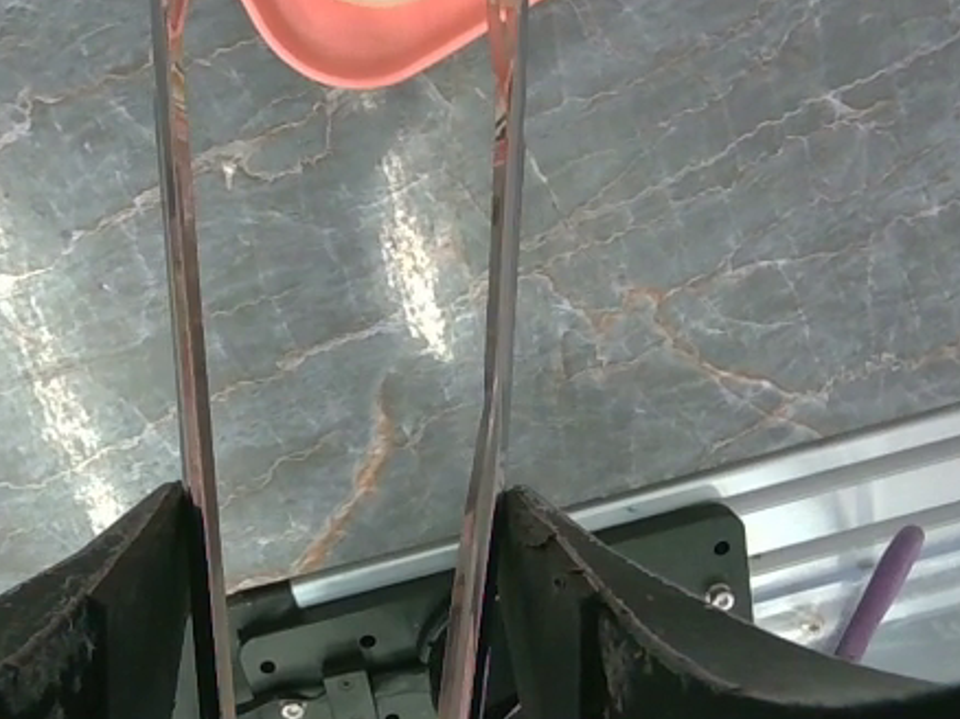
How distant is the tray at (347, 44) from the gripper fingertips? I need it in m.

0.164 m

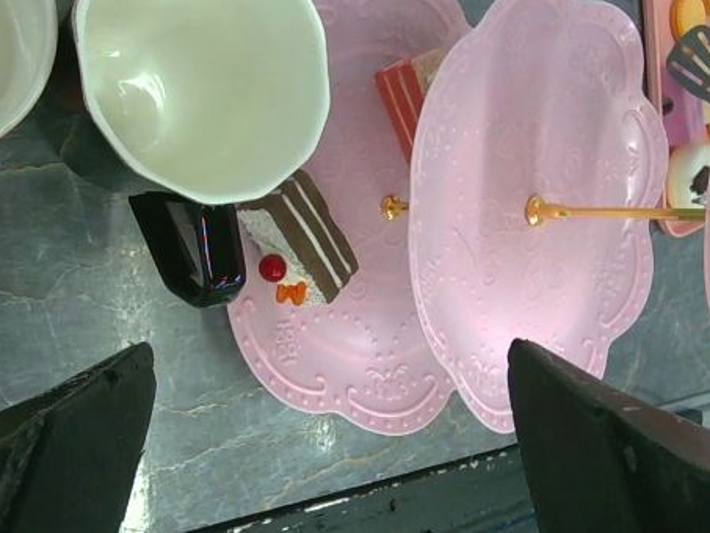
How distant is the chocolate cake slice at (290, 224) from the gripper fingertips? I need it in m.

0.161 m

